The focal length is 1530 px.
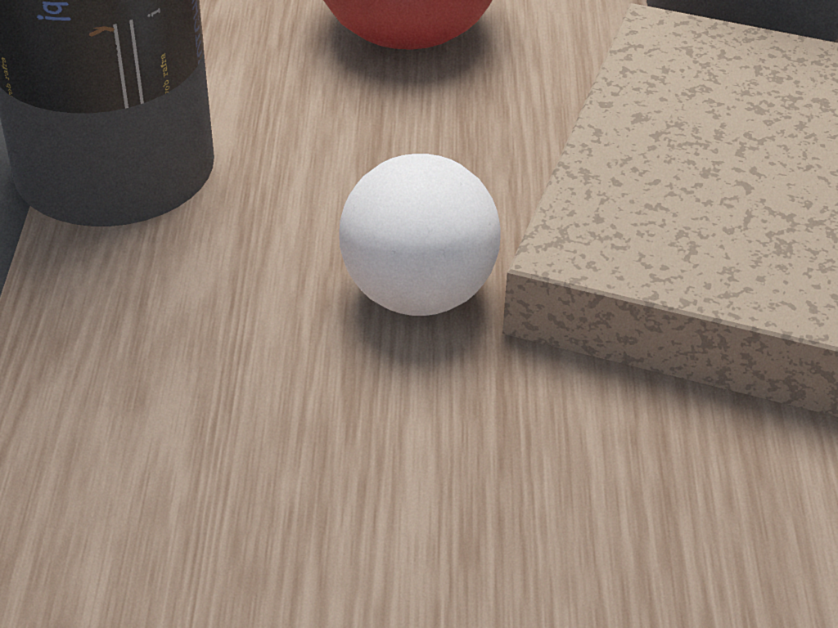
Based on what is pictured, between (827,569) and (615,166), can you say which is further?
(615,166)

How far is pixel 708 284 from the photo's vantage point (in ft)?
1.28

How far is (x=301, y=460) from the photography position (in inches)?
14.77

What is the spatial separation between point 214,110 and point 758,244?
179 mm

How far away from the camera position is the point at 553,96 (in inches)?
19.22

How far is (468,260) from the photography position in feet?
1.28

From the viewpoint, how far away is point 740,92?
45.0cm

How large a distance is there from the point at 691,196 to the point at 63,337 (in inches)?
6.82

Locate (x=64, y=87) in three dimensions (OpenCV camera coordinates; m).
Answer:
(-0.094, -0.060, 0.405)

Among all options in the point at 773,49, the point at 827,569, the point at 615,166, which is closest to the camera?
the point at 827,569

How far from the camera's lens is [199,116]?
1.435ft

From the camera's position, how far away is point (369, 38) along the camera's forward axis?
49.1 centimetres

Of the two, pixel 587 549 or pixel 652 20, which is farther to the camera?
pixel 652 20

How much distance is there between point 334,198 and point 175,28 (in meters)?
0.07

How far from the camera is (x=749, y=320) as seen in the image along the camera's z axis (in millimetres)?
380

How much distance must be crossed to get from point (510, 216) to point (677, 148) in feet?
0.17

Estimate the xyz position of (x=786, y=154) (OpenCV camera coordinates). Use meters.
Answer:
(0.103, -0.045, 0.429)

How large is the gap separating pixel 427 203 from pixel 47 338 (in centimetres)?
10.8

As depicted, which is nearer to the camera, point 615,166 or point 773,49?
point 615,166

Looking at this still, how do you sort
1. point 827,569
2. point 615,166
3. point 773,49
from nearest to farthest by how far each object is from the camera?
point 827,569, point 615,166, point 773,49

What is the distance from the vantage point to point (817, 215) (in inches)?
16.13

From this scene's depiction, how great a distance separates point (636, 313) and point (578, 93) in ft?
0.41

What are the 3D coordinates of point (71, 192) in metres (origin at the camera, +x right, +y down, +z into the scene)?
(-0.098, -0.034, 0.431)
